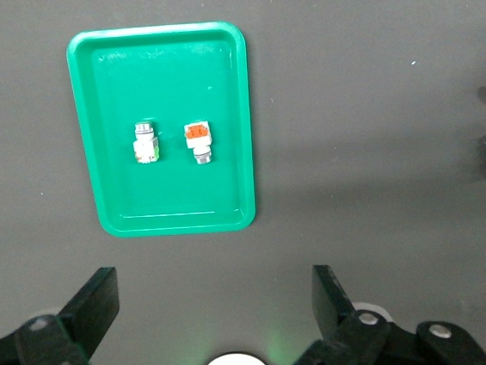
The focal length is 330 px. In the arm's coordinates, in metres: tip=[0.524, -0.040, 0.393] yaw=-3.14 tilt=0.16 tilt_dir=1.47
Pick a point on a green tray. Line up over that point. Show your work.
Green tray: at (172, 76)
Going straight down, the gripper lands at: (234, 141)
Gap right in the picture ≈ -0.095 m
Gap up in the picture ≈ 0.105 m
Picture right, in the arm's axes = (cos(yaw), sin(yaw)) = (cos(-3.14), sin(-3.14)) = (-1.000, -0.002)
Picture up, in the arm's axes = (-sin(yaw), cos(yaw)) = (0.002, -1.000)
Move = gap right · picture right + gap up · picture up = -0.095 · (-1.000, -0.002) + 0.105 · (0.002, -1.000) = (0.095, -0.105) m
Goal = tip + move = (0.524, -0.040) + (0.095, -0.105) = (0.619, -0.145) m
Length of the move = √(0.095² + (-0.105)²) = 0.142 m
Lined up already (within 0.02 m)? 0.142 ≥ 0.02, so no
